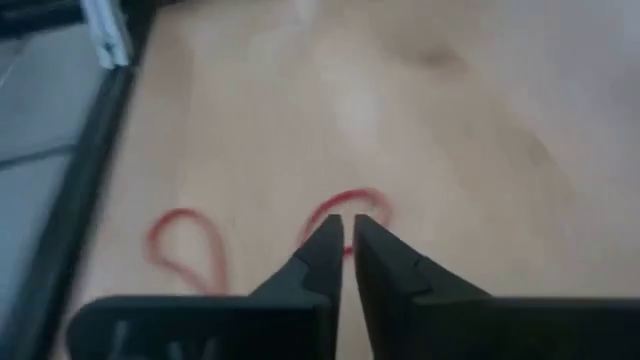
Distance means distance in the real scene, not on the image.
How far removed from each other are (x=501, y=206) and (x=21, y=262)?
0.227 meters

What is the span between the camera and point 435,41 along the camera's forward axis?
0.236m

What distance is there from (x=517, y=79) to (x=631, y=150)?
0.070 meters

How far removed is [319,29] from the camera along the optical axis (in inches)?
10.54

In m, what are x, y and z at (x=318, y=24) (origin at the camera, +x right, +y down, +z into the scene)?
(0.001, -0.131, 0.273)

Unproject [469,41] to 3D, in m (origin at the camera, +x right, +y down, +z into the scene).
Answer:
(0.109, -0.099, 0.231)

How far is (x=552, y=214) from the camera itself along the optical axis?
141 mm

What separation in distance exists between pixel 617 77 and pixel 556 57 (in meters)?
0.034

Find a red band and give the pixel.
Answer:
(345, 205)

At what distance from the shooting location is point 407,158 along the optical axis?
170 mm

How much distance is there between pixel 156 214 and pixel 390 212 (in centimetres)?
11.8

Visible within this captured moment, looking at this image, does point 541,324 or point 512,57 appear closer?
point 541,324

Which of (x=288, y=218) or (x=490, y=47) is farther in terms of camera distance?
(x=490, y=47)

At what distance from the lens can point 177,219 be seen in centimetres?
16.3

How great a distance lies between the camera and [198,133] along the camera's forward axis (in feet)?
0.667

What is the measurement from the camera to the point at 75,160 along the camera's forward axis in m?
0.196

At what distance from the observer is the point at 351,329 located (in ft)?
0.396
